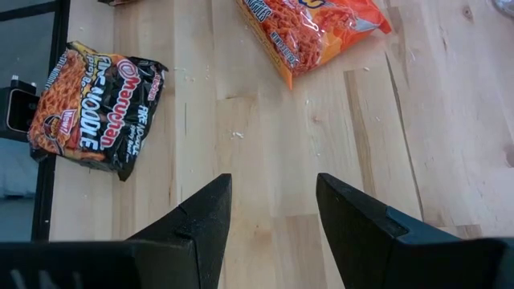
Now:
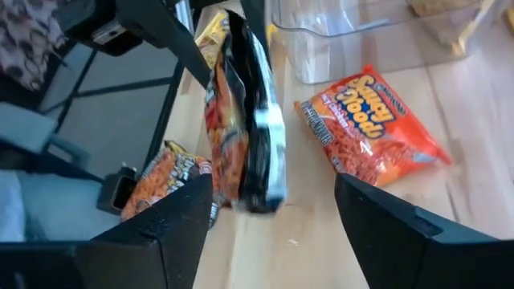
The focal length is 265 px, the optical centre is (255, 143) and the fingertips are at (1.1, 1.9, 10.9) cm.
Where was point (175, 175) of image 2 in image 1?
[89, 81]
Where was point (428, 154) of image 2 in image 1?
[369, 22]
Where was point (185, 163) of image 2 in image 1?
[98, 66]
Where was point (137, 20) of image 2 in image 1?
out of view
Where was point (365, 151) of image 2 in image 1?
[307, 22]
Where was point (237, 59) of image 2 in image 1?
out of view
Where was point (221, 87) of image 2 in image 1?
out of view
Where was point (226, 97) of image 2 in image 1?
out of view
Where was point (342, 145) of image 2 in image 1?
[281, 18]
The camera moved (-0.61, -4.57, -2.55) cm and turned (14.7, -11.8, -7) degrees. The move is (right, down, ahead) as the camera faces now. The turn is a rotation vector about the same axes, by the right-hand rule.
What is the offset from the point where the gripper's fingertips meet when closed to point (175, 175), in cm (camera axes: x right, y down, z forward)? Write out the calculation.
Same point in image 1: (89, 81)
Lens distortion: small
Corrected for the turn = (89, 81) rotated by (-14.7, 11.8, 7) degrees = (165, 138)
Parallax in y = 138 - 175 = -37 px
Pixels from centre = 138 - 143 = -5 px
Depth = (focal length · move down - pixels from centre · move ahead) / parallax = (265 · (-4.57) - (-5) · (-2.55)) / (-37) = (-1211.05 - 12.75) / (-37) = -1223.8 / (-37) = 33.1 cm
Right of the camera = (x - centre x) · depth / focal length = (175 - 255) · 33.1 / 265 = -10.0 cm
Down from the camera = (y - centre y) · depth / focal length = (175 - 143) · 33.1 / 265 = 4.0 cm
Offset = (right, down, depth) - fingertips = (-10.0, 4.0, 33.1) - (1.1, 1.9, 10.9) = (-11.1, 2.1, 22.2) cm
Between the fingers? no
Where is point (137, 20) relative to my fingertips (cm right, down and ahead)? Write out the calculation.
Same point in image 1: out of view, so can't triangulate
Estimated depth ≈ 16.3 cm
Right of the camera = (x - centre x) · depth / focal length = (137 - 255) · 16.3 / 265 = -7.3 cm
Down from the camera = (y - centre y) · depth / focal length = (20 - 143) · 16.3 / 265 = -7.6 cm
Offset = (right, down, depth) - fingertips = (-7.3, -7.6, 16.3) - (1.1, 1.9, 10.9) = (-8.4, -9.5, 5.4) cm
Between the fingers? no
